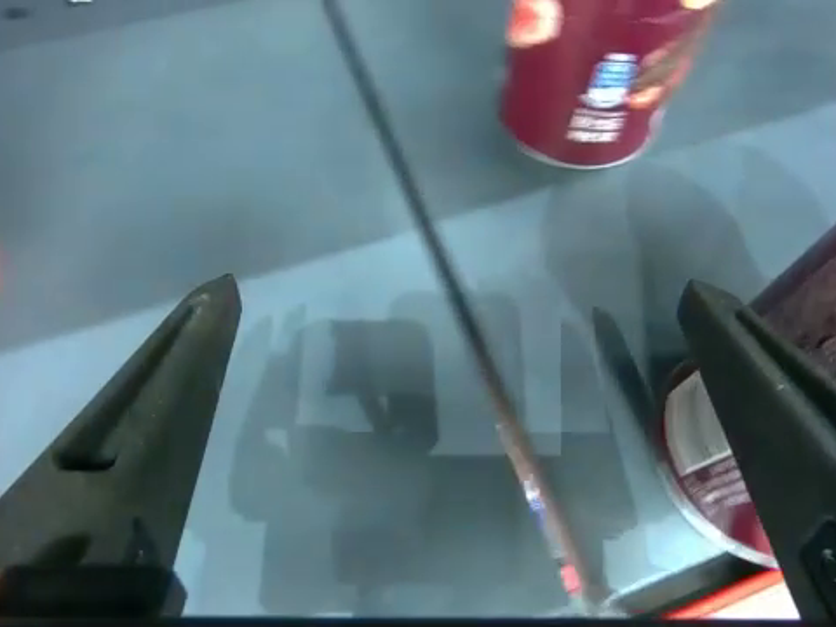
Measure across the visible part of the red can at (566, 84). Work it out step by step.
Physical size ≈ 6.2 cm
Edges: (505, 84), (678, 84)
Size in pixels = 678 - 505 = 173 px
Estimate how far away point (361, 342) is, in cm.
19.6
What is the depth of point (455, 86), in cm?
25.1
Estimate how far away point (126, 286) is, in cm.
20.5
